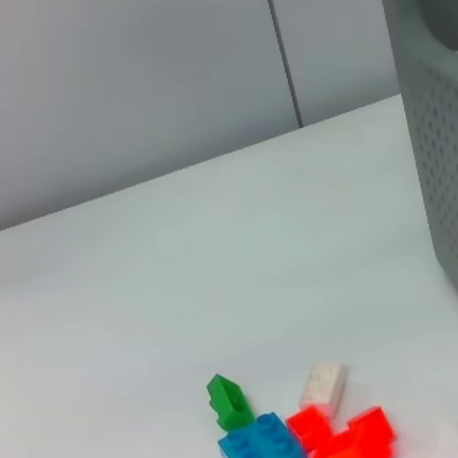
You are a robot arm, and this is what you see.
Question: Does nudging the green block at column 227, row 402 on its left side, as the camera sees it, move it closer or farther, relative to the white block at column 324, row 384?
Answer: closer

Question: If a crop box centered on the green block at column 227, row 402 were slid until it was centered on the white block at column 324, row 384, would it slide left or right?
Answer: right

